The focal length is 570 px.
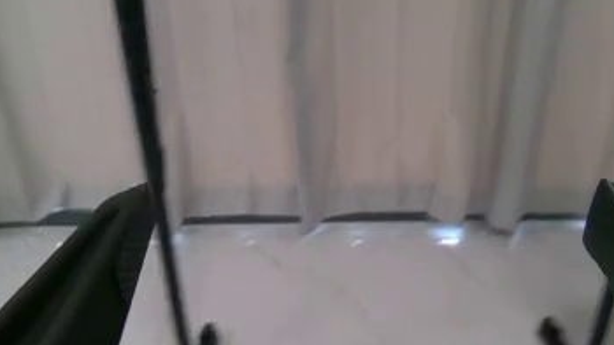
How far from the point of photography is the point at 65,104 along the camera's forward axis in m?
1.519

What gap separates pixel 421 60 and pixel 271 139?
1.477 ft

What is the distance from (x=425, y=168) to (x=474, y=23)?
0.416 m

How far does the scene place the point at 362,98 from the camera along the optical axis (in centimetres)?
153.9

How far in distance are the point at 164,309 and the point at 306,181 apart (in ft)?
1.652

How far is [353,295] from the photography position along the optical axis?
4.375 feet

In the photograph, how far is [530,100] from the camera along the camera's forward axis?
141.9cm

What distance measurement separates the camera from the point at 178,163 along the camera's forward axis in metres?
1.565

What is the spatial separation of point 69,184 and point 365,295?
0.906 m

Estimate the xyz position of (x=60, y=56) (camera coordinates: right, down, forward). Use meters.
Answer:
(-0.612, -0.286, 1.458)

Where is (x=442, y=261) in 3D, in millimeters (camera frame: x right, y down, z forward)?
(357, 235, 1462)

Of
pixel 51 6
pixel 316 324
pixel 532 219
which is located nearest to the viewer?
pixel 316 324

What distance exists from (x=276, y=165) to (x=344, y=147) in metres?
0.197

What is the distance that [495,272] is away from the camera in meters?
1.407

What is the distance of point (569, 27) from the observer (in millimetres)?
1388

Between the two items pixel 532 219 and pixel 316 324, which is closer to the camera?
pixel 316 324

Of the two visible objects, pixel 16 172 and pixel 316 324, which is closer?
pixel 316 324

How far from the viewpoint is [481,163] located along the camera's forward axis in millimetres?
1547

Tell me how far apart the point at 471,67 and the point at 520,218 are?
0.451 meters

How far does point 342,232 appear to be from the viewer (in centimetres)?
160.0

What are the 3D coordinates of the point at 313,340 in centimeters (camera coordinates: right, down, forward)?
(1.5, 36.1, 119.1)

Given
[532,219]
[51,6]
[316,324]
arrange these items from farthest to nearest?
[532,219]
[51,6]
[316,324]

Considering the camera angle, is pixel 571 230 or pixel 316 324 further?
pixel 571 230
